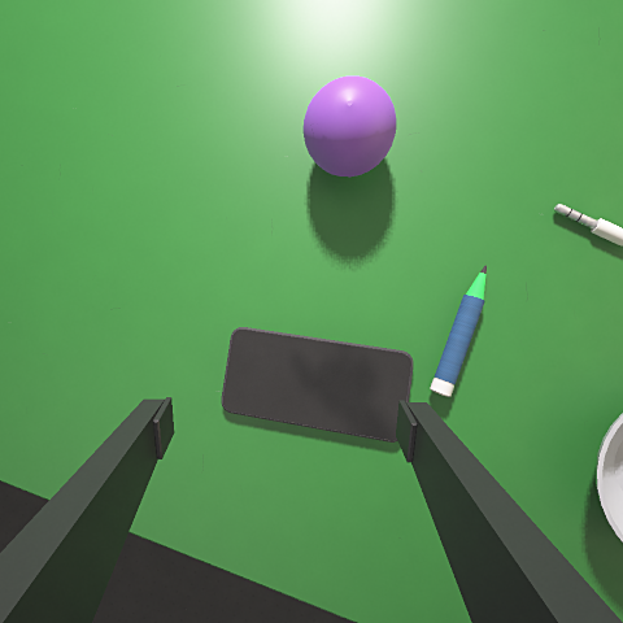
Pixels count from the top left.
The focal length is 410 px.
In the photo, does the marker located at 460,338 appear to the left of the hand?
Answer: no
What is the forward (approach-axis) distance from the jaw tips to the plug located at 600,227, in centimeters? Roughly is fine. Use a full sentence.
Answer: The axial distance from the jaws to the plug located at 600,227 is 18 cm.
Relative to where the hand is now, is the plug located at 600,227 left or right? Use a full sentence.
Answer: Relative to the end effector, the plug located at 600,227 falls on the right.
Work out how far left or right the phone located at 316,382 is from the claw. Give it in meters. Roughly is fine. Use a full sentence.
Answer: In the left-right direction, the phone located at 316,382 is displaced from the claw by 0.02 m right.
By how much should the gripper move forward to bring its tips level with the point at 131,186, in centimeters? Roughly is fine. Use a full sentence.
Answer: The forward distance from the fingertips along the tool axis to the point at 131,186 is 25 cm.
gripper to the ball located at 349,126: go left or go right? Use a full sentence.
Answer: To grasp the ball located at 349,126, the jaws have to slide right.
